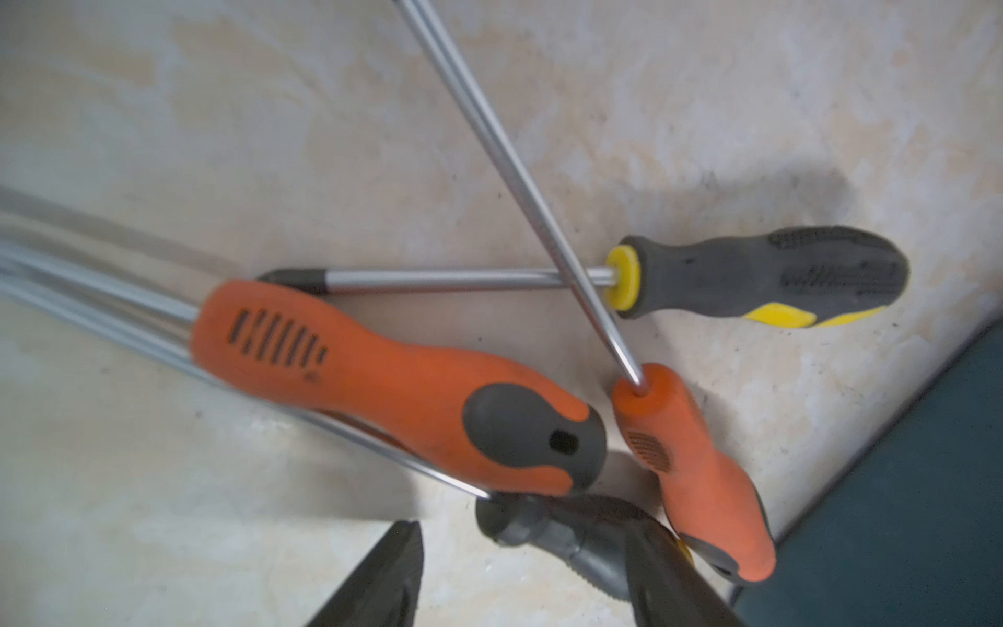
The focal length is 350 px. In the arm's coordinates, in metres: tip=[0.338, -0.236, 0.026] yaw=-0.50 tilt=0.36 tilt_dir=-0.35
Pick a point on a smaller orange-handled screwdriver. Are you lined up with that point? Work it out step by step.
Smaller orange-handled screwdriver: pixel (700, 472)
Going straight down, the gripper lands at: (512, 528)
Gap right in the picture ≈ 0.051 m
Gap up in the picture ≈ 0.012 m
Picture right, in the arm's axes = (cos(yaw), sin(yaw)) = (cos(-0.50), sin(-0.50)) = (0.878, -0.479)
Picture up, in the arm's axes = (-sin(yaw), cos(yaw)) = (0.479, 0.878)
Move = gap right · picture right + gap up · picture up = 0.051 · (0.878, -0.479) + 0.012 · (0.479, 0.878) = (0.051, -0.014) m
Goal = tip + move = (0.338, -0.236) + (0.051, -0.014) = (0.389, -0.250) m
Distance to move = √(0.051² + (-0.014)²) = 0.053 m
Lined up (within 0.02 m)? 0.053 ≥ 0.02, so no
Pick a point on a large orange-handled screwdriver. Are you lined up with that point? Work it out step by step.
Large orange-handled screwdriver: pixel (390, 390)
Going straight down, the gripper lands at: (512, 528)
Gap right in the picture ≈ -0.025 m
Gap up in the picture ≈ 0.050 m
Picture right, in the arm's axes = (cos(yaw), sin(yaw)) = (cos(-0.50), sin(-0.50)) = (0.878, -0.479)
Picture up, in the arm's axes = (-sin(yaw), cos(yaw)) = (0.479, 0.878)
Move = gap right · picture right + gap up · picture up = -0.025 · (0.878, -0.479) + 0.050 · (0.479, 0.878) = (0.002, 0.056) m
Goal = tip + move = (0.338, -0.236) + (0.002, 0.056) = (0.340, -0.180) m
Distance to move = √(0.002² + 0.056²) = 0.056 m
Lined up (within 0.02 m)? 0.056 ≥ 0.02, so no
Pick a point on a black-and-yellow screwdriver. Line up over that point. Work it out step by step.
Black-and-yellow screwdriver: pixel (760, 276)
Going straight down, the gripper lands at: (512, 528)
Gap right in the picture ≈ 0.057 m
Gap up in the picture ≈ 0.062 m
Picture right, in the arm's axes = (cos(yaw), sin(yaw)) = (cos(-0.50), sin(-0.50)) = (0.878, -0.479)
Picture up, in the arm's axes = (-sin(yaw), cos(yaw)) = (0.479, 0.878)
Move = gap right · picture right + gap up · picture up = 0.057 · (0.878, -0.479) + 0.062 · (0.479, 0.878) = (0.080, 0.027) m
Goal = tip + move = (0.338, -0.236) + (0.080, 0.027) = (0.418, -0.209) m
Distance to move = √(0.080² + 0.027²) = 0.084 m
Lined up to begin with (within 0.02 m)? 0.084 ≥ 0.02, so no
